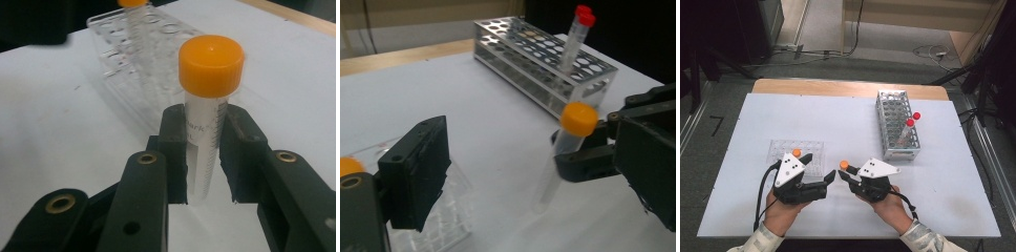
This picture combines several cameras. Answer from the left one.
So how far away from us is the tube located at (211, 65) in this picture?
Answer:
5.6 centimeters.
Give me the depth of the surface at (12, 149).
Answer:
23.1 centimeters.
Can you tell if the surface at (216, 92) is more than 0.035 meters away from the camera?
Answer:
Yes.
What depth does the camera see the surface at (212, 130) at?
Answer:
8.2 centimeters.
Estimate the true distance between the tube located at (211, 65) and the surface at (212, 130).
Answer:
3.1 centimeters.
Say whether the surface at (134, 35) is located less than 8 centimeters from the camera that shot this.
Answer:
No.
